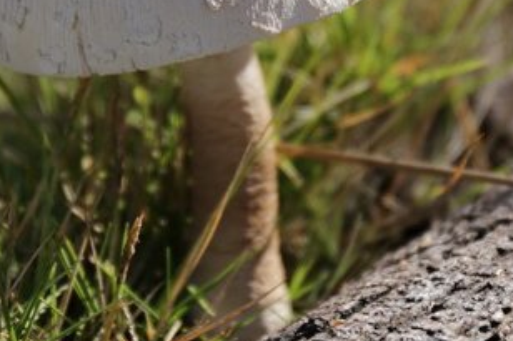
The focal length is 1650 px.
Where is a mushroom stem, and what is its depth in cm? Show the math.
Position in the image: (257, 195)
Endpoints: (217, 55), (257, 338)
Span in the image = sqrt((257 - 217)**2 + (338 - 55)**2) = 286 px
Physical span ~ 6.3 cm
Depth = focal length * physical span / span in the image = 1650 * 6.3 / 286 = 36.3 cm
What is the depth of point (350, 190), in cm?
38.1
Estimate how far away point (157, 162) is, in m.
0.377
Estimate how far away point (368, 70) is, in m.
0.396
